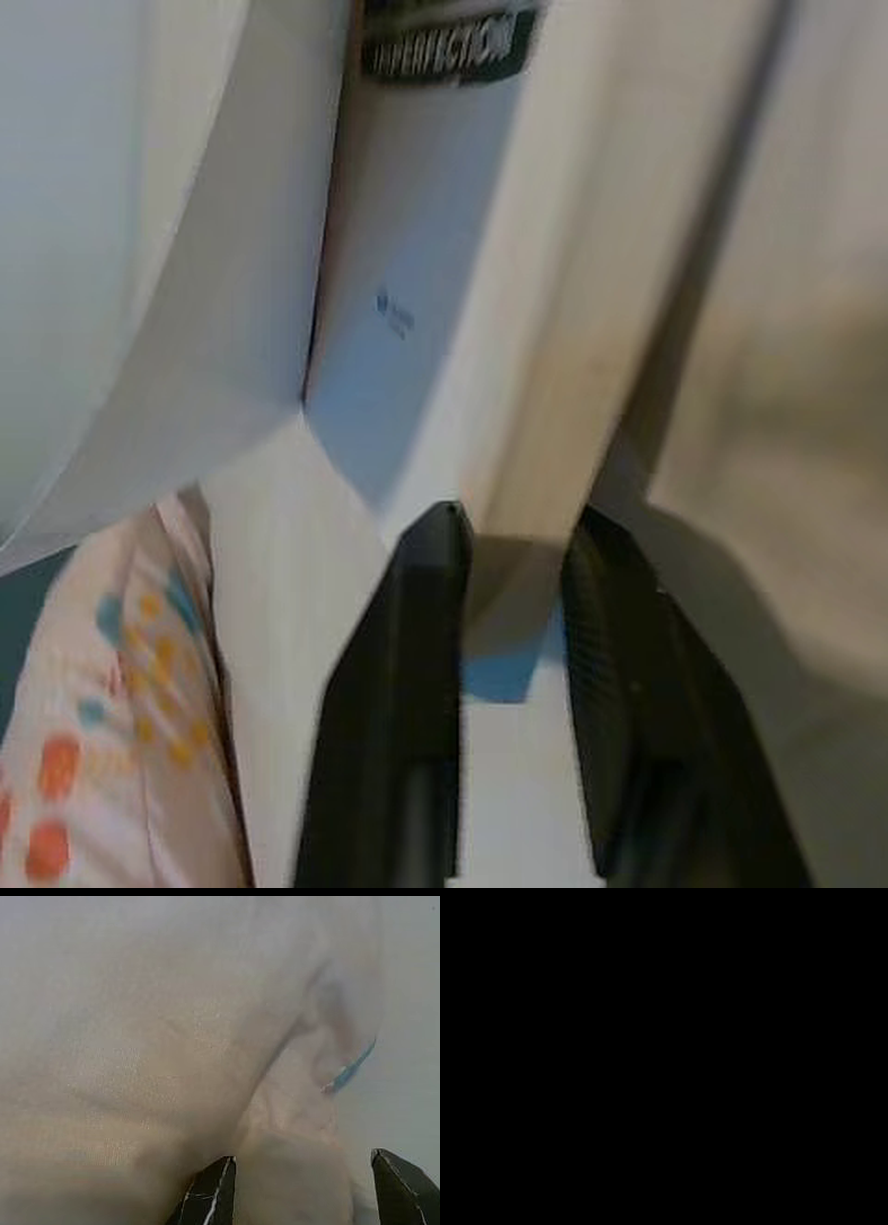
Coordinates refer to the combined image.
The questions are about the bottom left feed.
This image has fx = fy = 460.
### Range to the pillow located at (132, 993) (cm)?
9.4 centimetres

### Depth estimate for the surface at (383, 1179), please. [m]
0.097 metres

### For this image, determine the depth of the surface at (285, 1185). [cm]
11.0 centimetres

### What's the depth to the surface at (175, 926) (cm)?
10.0 centimetres

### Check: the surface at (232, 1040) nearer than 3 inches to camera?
no

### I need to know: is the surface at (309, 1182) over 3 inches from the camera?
yes

